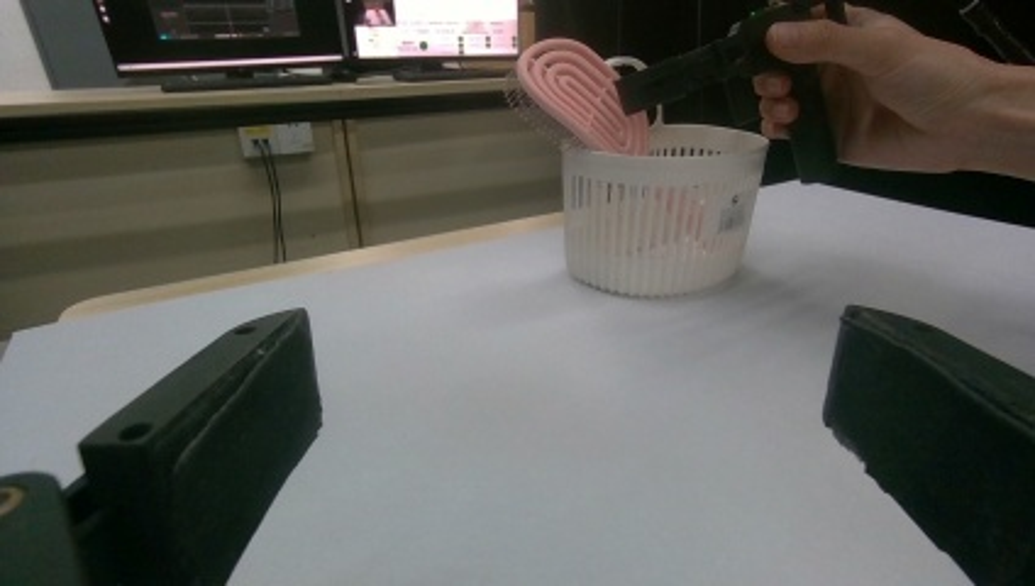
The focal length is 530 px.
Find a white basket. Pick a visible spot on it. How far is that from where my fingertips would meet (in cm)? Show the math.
Where the fingertips would meet: at (562, 328), depth ≈ 11.4 cm
White basket: at (660, 208), depth ≈ 34.9 cm
Forward = object depth − fingertip depth = 34.9 − 11.4 = 23.5 cm
Right of the fingertips ≈ 8.4 cm
Down from the fingertips ≈ -6.3 cm
Distance = √(forward² + right² + down²) = √(23.5² + 8.4² + (-6.3)²) = 25.7 cm
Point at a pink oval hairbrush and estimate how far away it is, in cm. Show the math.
Pixel: (562, 89)
Opposite edges: (519, 58), (649, 145)
Apparent size = √((649 − 519)² + (145 − 58)²) = 156 px
True size ≈ 11.2 cm
Distance = focal length × true size ÷ apparent size = 530 × 11.2 ÷ 156 = 38.1 cm
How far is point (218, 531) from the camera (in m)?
0.064
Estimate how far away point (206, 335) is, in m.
0.341
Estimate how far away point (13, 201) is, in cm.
112.1
